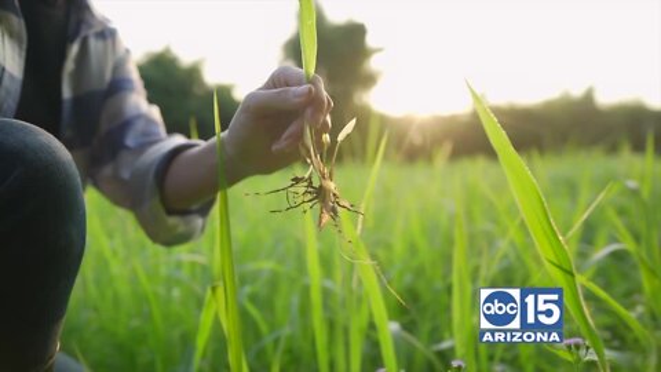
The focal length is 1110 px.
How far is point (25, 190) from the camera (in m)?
1.16
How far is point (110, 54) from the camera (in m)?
1.71
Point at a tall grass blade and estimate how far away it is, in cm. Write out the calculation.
Position in the image: (462, 295)
Endpoints: (457, 203), (471, 367)
Size in the image = √((471 − 457)² + (367 − 203)²) = 165 px
Physical size ≈ 21.0 cm
Depth = focal length × physical size ÷ size in the image = 1110 × 21.0 ÷ 165 = 141.3 cm
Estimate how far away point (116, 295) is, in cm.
214.0
